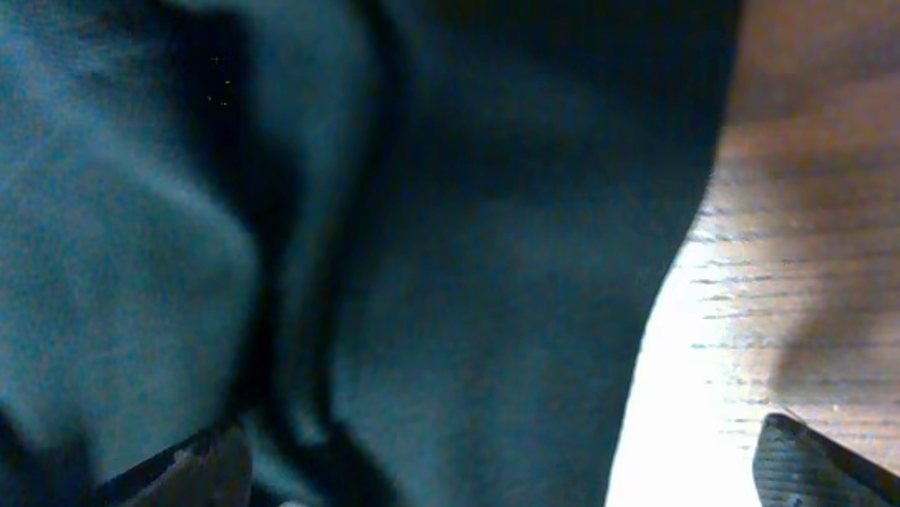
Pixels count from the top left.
**Question:** Which way and how far, horizontally and vertically, to line the fingers up with the garment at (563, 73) in cm?
**Answer:** 1.1 centimeters right, 6.3 centimeters up

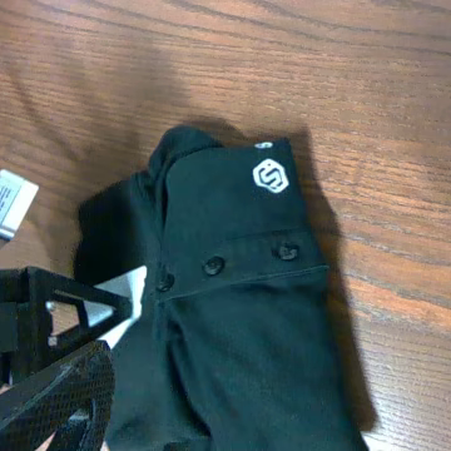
**Question:** Which way and how far, horizontally and vertically, to line the fingers up with the gathered black fabric at (231, 377) in cm?
**Answer:** 3.7 centimeters left, 12.8 centimeters down

